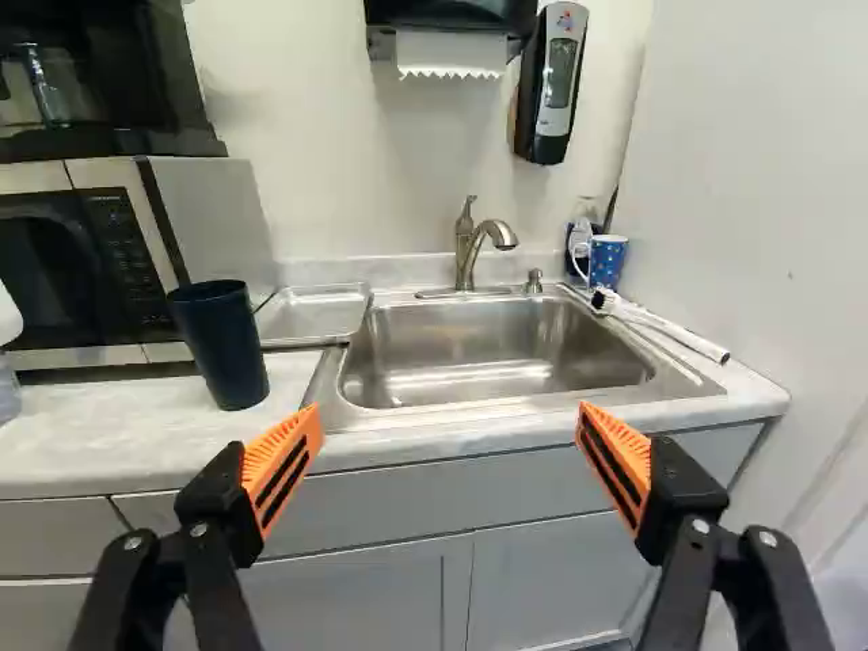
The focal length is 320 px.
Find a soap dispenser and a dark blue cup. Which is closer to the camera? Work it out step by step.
Soap dispenser: at (552, 84), depth: about 69.5 cm
Dark blue cup: at (220, 346), depth: about 41.0 cm
Depths: 41.0 < 69.5
Answer: dark blue cup
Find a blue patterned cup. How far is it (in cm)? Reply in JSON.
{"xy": [609, 259], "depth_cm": 81.3}
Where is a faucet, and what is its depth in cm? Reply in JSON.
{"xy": [471, 250], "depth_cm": 77.0}
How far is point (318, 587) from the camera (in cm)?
51.0
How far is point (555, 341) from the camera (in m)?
0.879
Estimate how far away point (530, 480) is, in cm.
46.9
